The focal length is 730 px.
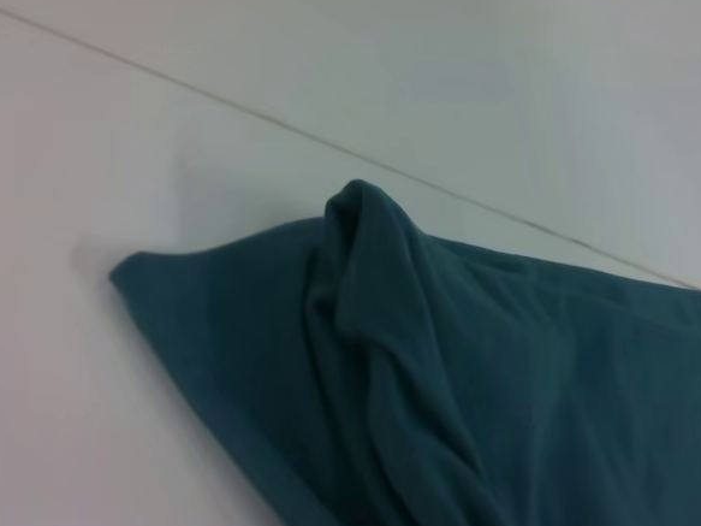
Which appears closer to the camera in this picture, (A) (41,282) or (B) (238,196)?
(A) (41,282)

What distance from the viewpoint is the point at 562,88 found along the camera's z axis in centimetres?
48.2

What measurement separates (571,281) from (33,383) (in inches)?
9.58

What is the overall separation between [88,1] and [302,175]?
4.09 inches

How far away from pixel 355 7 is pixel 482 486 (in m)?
0.27

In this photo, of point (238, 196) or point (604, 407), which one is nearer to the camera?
point (238, 196)

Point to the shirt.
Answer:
[457,388]

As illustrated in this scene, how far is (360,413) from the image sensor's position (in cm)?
22.9

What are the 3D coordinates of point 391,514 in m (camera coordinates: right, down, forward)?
(0.012, 0.073, 0.214)

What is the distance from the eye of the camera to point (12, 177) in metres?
0.22

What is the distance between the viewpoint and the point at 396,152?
338mm

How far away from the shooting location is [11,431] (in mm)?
180

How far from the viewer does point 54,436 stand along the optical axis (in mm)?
185

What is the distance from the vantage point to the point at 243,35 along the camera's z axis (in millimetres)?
324

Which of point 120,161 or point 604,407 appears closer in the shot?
point 120,161

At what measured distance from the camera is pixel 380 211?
10.11 inches

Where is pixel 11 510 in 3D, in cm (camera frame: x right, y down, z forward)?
(-7.8, 5.7, 17.1)

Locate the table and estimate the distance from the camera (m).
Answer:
(85, 388), 0.196 m

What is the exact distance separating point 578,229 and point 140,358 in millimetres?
259
